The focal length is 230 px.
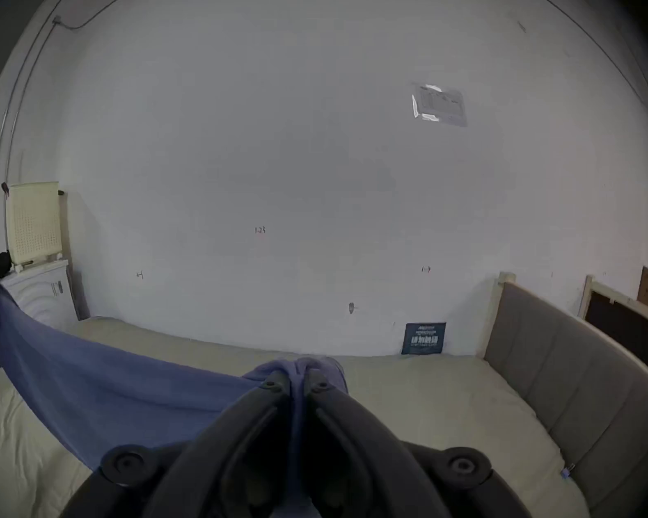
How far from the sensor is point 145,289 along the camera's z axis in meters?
0.887

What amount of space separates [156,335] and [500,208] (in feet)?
5.192

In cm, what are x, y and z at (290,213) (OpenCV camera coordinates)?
(-11.6, -16.1, 80.4)

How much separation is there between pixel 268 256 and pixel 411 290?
54.7 cm

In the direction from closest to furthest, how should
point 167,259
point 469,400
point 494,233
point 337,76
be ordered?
point 469,400, point 337,76, point 494,233, point 167,259

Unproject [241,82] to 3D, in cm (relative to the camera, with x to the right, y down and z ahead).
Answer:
(-30.5, -70.4, 71.4)

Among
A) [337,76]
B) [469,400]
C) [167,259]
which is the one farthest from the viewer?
[167,259]

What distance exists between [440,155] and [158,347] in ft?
4.396

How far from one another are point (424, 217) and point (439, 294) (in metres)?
0.297

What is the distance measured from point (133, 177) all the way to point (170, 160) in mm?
241

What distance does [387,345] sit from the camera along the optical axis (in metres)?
0.876

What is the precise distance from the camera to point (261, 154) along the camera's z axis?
2.525 ft

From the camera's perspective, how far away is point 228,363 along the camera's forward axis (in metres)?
0.730

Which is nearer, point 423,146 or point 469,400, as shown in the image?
point 469,400

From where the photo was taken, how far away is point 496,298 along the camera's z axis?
762 mm

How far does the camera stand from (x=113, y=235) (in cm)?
85.0

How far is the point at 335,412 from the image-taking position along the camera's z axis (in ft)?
0.233

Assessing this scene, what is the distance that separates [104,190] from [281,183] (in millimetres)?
978

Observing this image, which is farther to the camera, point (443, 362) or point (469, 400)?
point (443, 362)

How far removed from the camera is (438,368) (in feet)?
2.385

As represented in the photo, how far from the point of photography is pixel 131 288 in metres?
0.893

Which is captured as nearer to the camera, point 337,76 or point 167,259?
point 337,76

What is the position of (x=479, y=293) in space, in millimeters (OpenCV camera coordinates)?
(643, 132, 821)
